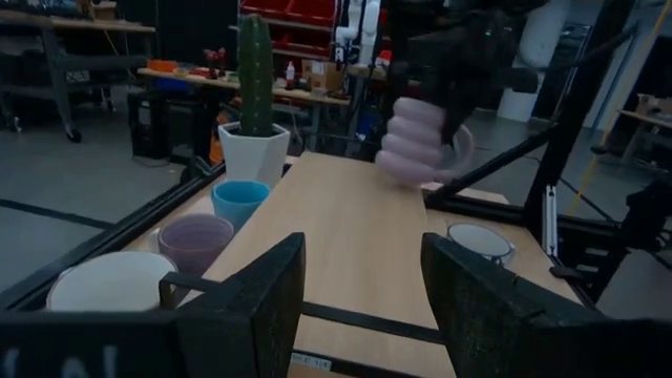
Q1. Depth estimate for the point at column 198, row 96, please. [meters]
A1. 2.973 meters

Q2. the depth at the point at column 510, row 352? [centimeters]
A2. 6.2 centimeters

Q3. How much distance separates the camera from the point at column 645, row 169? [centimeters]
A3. 469.6 centimeters

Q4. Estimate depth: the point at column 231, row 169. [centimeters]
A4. 67.8 centimeters

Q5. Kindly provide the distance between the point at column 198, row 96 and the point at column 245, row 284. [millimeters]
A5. 3259 millimeters

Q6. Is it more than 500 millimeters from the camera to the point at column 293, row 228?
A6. No

